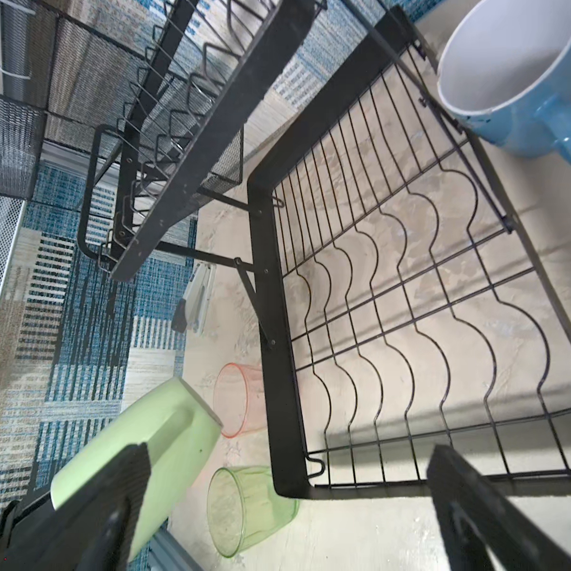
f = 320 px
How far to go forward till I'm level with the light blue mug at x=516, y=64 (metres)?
About 0.221 m.

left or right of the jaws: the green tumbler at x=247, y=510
My answer: left.

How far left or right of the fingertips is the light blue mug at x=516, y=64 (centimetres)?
Looks like 16.9 cm to the right.

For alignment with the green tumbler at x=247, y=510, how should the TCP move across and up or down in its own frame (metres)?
Move the gripper 0.047 m to the left and 0.284 m down.

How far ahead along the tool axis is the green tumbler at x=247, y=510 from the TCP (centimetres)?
Roughly 15.2 cm.

